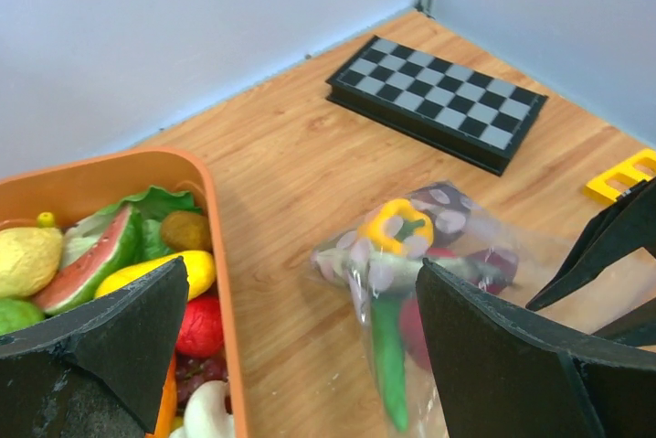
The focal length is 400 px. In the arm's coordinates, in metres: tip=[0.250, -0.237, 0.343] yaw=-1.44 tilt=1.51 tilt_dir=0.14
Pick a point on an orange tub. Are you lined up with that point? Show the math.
Orange tub: at (71, 188)
Spot straight below the gripper: (329, 419)
Gap right in the image ≈ -0.273 m
Gap up in the image ≈ 0.207 m
Image right, in the arm's axes = (cos(yaw), sin(yaw)) = (cos(-1.44), sin(-1.44)) = (0.130, -0.991)
Image up, in the arm's axes = (-sin(yaw), cos(yaw)) = (0.991, 0.130)
Move = gap right × image right + gap up × image up = -0.273 × (0.130, -0.991) + 0.207 × (0.991, 0.130) = (0.170, 0.297) m
Target = tip + move = (0.250, -0.237) + (0.170, 0.297) = (0.420, 0.060) m
Distance to move = √(0.170² + 0.297²) = 0.342 m
Lined up (within 0.02 m)? 0.342 ≥ 0.02, so no
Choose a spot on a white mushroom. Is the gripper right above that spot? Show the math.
White mushroom: at (203, 420)
Spot straight below the gripper: (329, 419)
Gap right in the image ≈ -0.102 m
Gap up in the image ≈ -0.017 m
Image right, in the arm's axes = (cos(yaw), sin(yaw)) = (cos(-1.44), sin(-1.44)) = (0.130, -0.991)
Image up, in the arm's axes = (-sin(yaw), cos(yaw)) = (0.991, 0.130)
Move = gap right × image right + gap up × image up = -0.102 × (0.130, -0.991) + (-0.017) × (0.991, 0.130) = (-0.030, 0.099) m
Target = tip + move = (0.250, -0.237) + (-0.030, 0.099) = (0.220, -0.138) m
Distance to move = √((-0.030)² + 0.099²) = 0.103 m
Lined up (within 0.02 m)? 0.103 ≥ 0.02, so no
